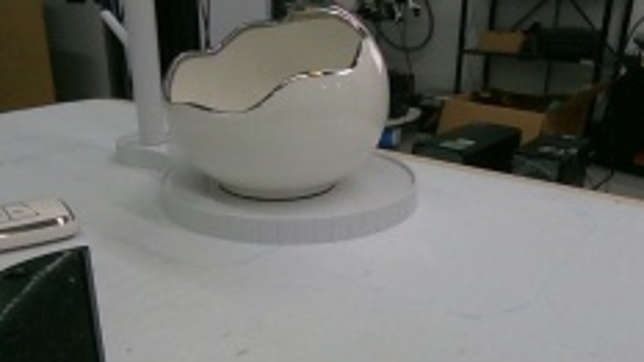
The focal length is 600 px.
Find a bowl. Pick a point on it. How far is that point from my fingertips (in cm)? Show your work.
Where the fingertips would meet: pixel (367, 280), depth: about 11.2 cm
Bowl: pixel (277, 98), depth: about 29.9 cm
Forward = object depth - fingertip depth = 29.9 - 11.2 = 18.7 cm
Right of the fingertips: about -3.0 cm
Down from the fingertips: about -8.0 cm
Straight-line distance = sqrt(forward^2 + right^2 + down^2) = sqrt(18.7^2 + (-3.0)^2 + (-8.0)^2) = 20.6 cm
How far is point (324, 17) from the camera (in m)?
0.37
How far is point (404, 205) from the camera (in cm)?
35.7
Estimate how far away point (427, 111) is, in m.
2.86
